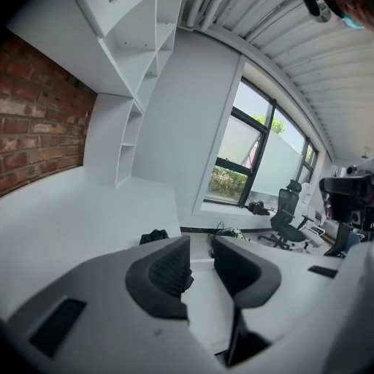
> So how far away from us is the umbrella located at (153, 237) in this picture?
Around 0.8 ft.
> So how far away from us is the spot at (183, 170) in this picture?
Around 4.0 ft.
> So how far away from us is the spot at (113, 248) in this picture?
Around 0.8 ft.
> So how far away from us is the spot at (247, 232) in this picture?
Around 5.7 ft.
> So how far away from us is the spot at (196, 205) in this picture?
Around 4.5 ft.
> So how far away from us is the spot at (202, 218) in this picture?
Around 4.8 ft.
